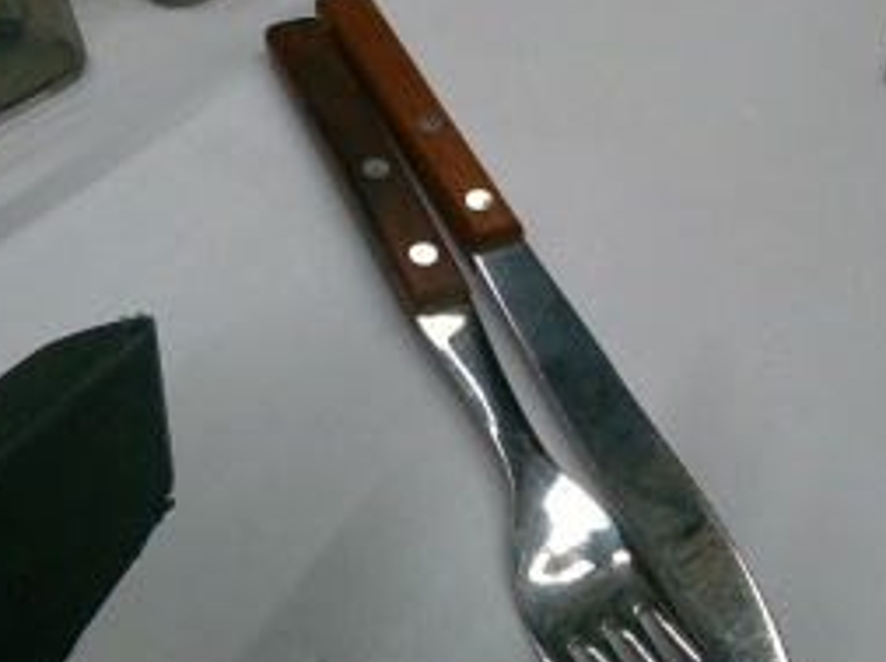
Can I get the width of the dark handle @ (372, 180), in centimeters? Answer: about 1.4 centimeters
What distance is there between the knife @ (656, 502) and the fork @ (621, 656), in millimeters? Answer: about 26 millimeters
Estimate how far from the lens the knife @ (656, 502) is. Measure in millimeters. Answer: about 130 millimeters
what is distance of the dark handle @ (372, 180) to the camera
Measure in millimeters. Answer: about 166 millimeters
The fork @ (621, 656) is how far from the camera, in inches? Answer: about 4.6 inches
